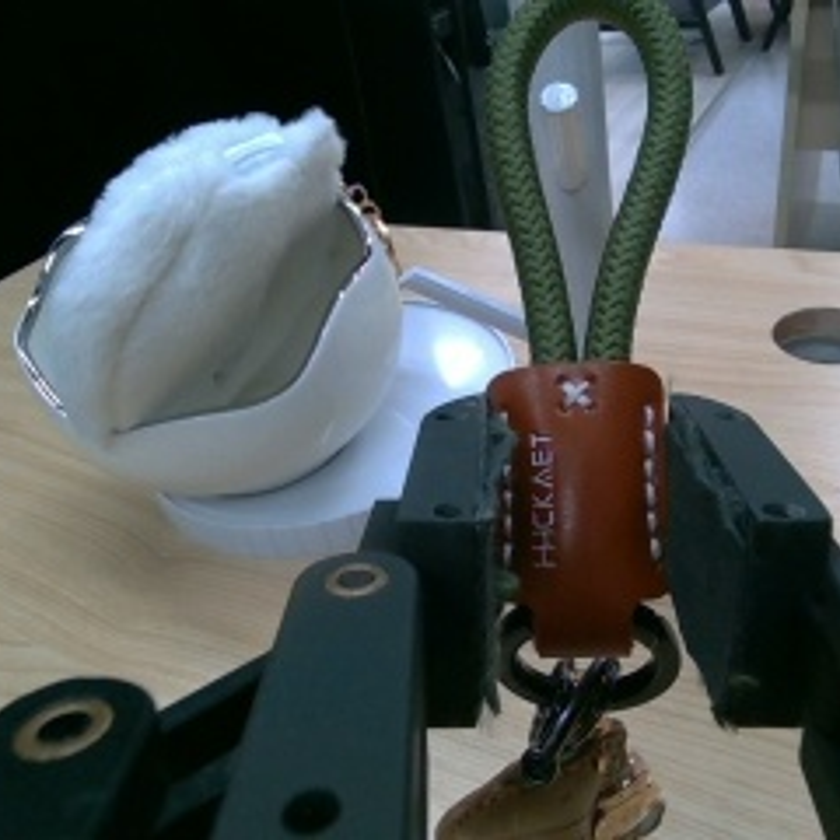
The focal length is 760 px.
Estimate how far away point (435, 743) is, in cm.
21.8
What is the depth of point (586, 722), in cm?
9.7
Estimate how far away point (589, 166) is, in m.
0.185
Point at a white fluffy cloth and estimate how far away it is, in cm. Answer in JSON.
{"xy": [173, 334], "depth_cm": 22.2}
